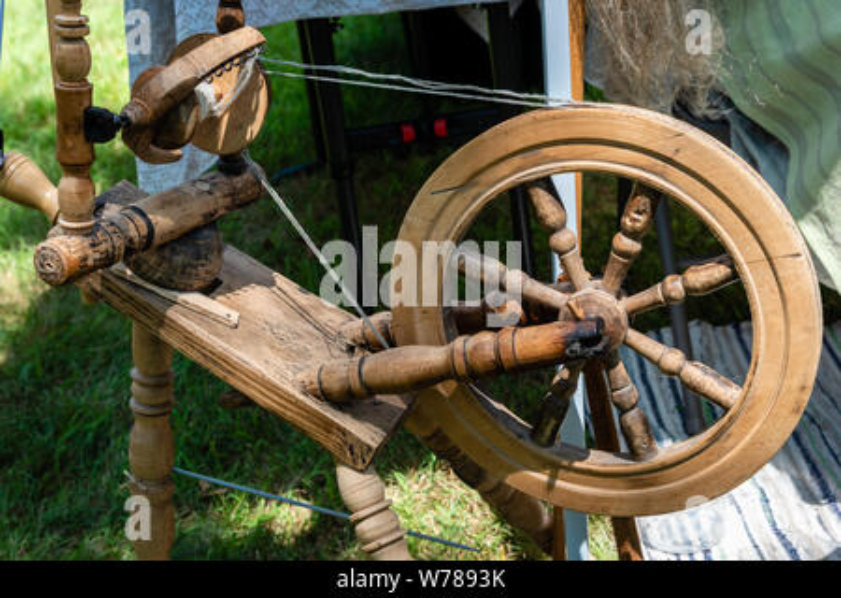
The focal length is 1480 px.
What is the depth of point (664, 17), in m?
1.981
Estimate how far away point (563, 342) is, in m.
1.582
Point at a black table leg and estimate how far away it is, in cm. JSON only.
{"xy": [333, 133], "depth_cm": 261.3}
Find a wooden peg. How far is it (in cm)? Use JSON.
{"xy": [453, 359], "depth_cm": 163.0}
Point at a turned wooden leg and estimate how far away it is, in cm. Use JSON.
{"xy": [152, 440], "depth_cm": 196.1}
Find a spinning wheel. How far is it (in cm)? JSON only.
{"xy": [606, 299], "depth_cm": 164.7}
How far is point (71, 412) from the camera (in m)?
2.643
